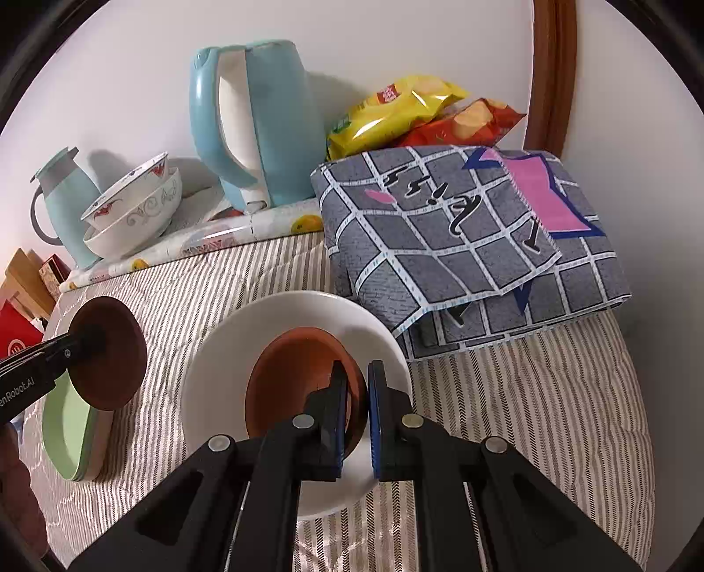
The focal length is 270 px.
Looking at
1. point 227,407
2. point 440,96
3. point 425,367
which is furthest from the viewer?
point 440,96

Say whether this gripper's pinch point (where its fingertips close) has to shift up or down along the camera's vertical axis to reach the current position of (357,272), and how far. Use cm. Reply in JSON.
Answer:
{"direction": "up", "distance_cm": 5.4}

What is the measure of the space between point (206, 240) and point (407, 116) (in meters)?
0.264

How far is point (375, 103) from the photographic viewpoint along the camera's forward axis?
0.908 feet

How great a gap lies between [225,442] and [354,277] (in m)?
0.127

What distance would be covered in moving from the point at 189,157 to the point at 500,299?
49.9cm

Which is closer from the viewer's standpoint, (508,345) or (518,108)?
(508,345)

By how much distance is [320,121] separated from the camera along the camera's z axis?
0.879ft

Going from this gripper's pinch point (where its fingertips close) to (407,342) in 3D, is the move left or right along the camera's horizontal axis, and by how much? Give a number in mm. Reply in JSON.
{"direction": "right", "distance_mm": 33}

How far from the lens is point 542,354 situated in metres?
0.172

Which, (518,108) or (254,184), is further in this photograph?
(518,108)

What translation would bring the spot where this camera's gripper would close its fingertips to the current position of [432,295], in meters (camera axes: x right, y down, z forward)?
(0.039, -0.039, 0.013)

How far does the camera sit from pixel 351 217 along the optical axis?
17.9cm

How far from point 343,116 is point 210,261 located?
24.8cm

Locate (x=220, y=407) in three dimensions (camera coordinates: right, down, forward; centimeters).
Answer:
(-8.1, 6.3, 13.4)

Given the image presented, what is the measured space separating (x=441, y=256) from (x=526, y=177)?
0.127 m

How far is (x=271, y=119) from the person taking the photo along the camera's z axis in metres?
0.218

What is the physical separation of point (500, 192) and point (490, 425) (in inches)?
7.24

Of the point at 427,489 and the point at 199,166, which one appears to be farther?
the point at 199,166

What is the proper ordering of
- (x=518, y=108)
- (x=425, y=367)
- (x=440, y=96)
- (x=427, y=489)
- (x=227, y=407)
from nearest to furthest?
(x=427, y=489)
(x=227, y=407)
(x=425, y=367)
(x=440, y=96)
(x=518, y=108)

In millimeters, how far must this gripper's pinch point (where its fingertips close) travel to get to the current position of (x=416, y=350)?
67

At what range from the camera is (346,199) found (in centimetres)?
18.8

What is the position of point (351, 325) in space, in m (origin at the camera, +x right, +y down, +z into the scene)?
(-0.004, 0.014, 0.147)

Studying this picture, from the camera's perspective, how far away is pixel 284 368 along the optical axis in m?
0.121

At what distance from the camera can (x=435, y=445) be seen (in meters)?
0.064

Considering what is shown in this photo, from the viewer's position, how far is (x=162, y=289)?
25.7 centimetres

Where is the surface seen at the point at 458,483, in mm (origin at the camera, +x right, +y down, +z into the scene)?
(23, 43, 50)
